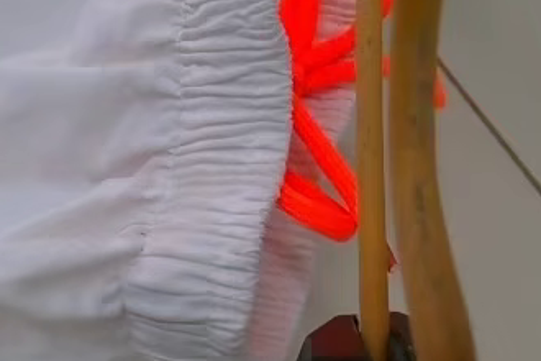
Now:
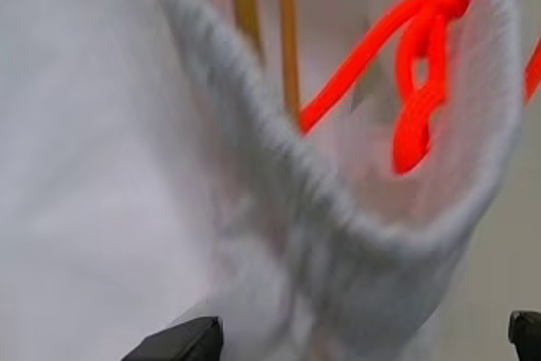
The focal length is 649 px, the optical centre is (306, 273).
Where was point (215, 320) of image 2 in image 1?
on the gripper
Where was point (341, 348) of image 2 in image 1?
moved
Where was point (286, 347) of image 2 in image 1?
moved
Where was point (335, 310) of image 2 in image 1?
moved
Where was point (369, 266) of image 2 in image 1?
moved
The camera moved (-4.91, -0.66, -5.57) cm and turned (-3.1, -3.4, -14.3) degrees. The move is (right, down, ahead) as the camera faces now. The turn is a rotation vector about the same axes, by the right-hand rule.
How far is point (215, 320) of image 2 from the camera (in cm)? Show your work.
Match in image 1: it moves with the camera, so can't triangulate
Estimated depth ≈ 8.2 cm
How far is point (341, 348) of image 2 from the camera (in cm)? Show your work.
Match in image 1: it moved, so can't triangulate
Estimated depth ≈ 9.4 cm
